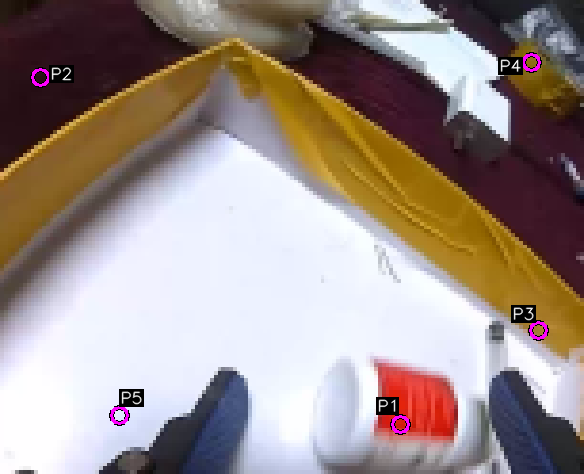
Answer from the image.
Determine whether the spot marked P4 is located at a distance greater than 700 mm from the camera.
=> No.
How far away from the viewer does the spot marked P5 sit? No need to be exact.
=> 104 mm.
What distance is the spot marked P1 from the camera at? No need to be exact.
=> 106 mm.
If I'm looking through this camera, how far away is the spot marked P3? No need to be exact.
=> 171 mm.
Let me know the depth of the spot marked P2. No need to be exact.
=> 157 mm.
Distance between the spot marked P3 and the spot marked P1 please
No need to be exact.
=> 108 mm.
